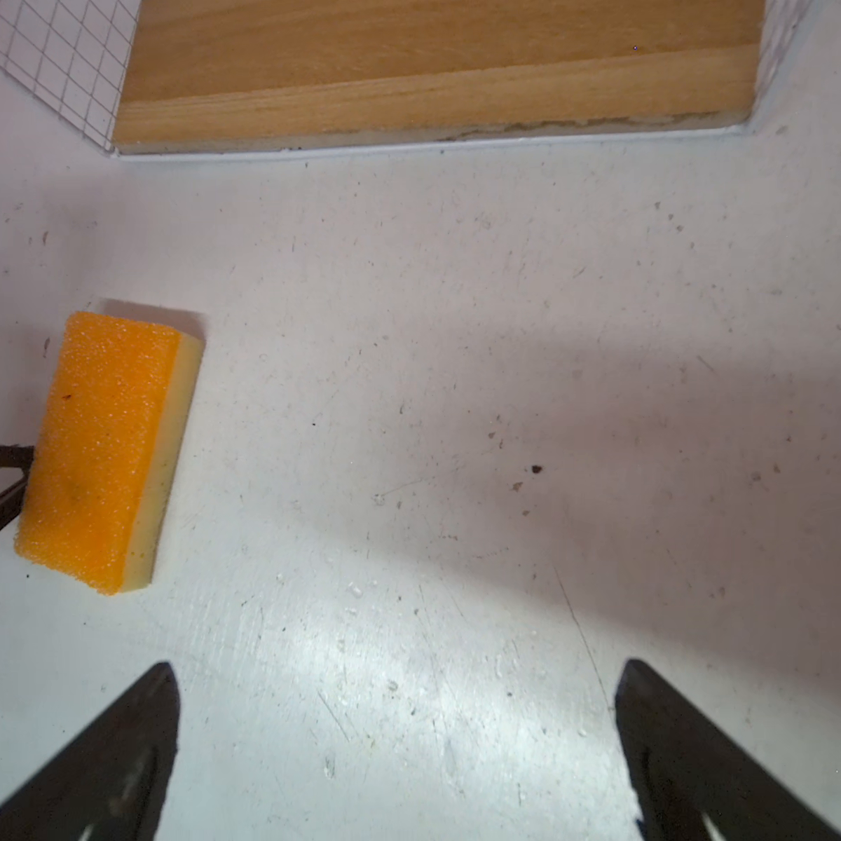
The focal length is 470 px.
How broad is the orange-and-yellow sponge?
Best guess: 7.2 cm.
